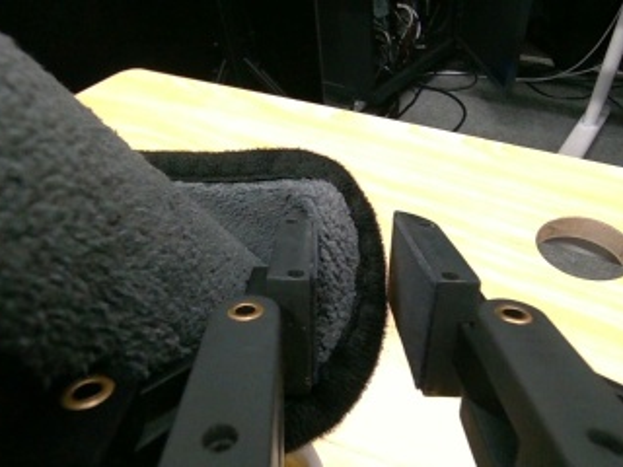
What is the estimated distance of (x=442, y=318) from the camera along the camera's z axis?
74 millimetres

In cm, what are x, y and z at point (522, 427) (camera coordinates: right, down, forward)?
(2.6, 2.4, 5.2)

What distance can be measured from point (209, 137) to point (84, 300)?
336 mm

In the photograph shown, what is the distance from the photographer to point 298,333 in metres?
0.073

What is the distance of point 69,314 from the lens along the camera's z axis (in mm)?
69

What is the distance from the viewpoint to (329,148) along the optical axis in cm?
34.4

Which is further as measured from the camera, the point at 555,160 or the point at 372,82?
the point at 372,82

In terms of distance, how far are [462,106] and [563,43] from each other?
433 mm

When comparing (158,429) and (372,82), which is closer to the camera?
(158,429)

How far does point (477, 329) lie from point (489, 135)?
148.6cm

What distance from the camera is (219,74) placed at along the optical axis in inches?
55.31

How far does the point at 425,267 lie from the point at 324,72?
57.05 inches

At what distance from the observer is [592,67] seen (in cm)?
146.7

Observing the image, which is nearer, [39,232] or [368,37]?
[39,232]

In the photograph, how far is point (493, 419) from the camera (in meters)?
0.063

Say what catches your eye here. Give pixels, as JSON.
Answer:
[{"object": "towel", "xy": [28, 216]}]

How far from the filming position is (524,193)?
27.2 centimetres

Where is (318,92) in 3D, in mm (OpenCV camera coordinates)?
(24, -481, 1441)
